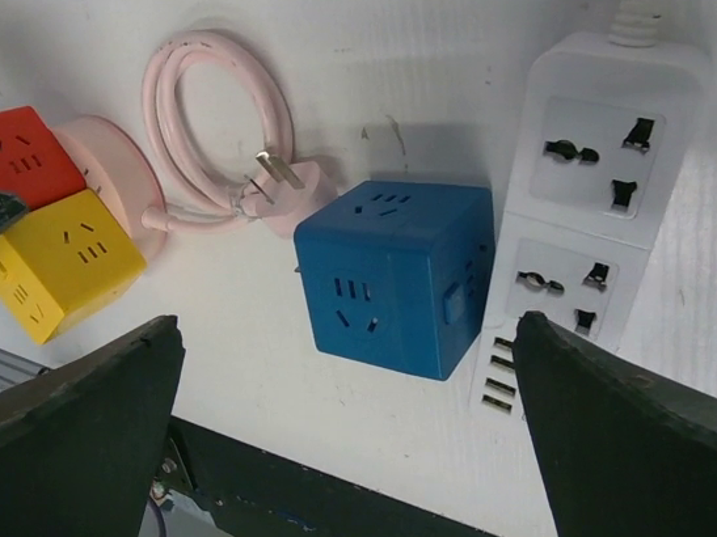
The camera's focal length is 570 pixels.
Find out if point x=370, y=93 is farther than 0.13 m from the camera yep
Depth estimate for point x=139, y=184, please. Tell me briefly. Maybe 0.329 m.
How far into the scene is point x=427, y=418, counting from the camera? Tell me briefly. Depth: 0.309 m.
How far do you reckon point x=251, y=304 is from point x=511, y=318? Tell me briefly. About 0.182 m, straight-line.
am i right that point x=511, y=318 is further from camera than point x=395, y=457 nope
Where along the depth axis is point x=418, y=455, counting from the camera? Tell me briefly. Its depth is about 0.327 m.
